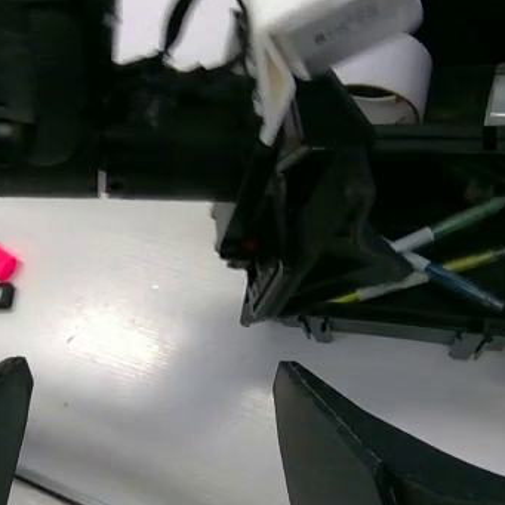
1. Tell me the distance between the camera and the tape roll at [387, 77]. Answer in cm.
Roughly 37.4 cm from the viewpoint.
